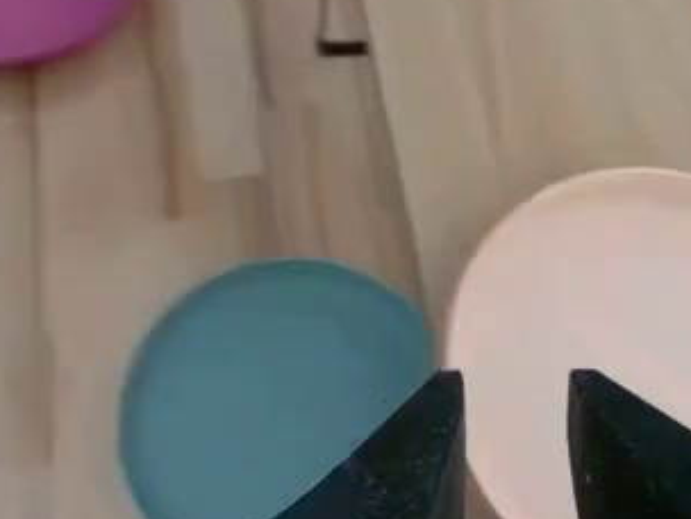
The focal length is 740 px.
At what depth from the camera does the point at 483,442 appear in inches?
10.84

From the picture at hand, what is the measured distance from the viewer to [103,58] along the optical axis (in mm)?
530

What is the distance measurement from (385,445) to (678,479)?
0.030 metres

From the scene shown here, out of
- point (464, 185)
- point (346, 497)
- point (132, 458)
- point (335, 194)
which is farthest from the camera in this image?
point (335, 194)

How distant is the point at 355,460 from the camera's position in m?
0.076

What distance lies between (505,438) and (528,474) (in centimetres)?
1.6

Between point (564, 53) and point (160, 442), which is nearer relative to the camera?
point (564, 53)

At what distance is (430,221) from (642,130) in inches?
5.03

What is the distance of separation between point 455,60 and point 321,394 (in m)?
0.211

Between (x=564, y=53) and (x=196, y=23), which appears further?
(x=196, y=23)

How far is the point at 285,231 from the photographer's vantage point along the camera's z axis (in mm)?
492

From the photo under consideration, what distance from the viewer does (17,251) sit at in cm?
47.2

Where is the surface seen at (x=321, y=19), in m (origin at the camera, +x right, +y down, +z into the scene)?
(-0.015, -0.179, 0.560)

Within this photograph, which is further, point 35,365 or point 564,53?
point 35,365

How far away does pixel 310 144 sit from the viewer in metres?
0.518

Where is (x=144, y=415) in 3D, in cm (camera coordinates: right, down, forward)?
(-11.1, 8.8, 43.5)

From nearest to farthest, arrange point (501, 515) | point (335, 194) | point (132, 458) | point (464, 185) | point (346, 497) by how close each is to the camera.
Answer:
1. point (346, 497)
2. point (501, 515)
3. point (464, 185)
4. point (132, 458)
5. point (335, 194)

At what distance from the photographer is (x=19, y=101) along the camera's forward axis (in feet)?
1.680

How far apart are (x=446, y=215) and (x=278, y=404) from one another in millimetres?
176

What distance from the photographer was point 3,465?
0.424 metres

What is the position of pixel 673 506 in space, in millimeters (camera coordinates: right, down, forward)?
(30, 23, 64)

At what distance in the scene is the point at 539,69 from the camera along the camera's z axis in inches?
14.64

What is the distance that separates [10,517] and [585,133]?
362 mm
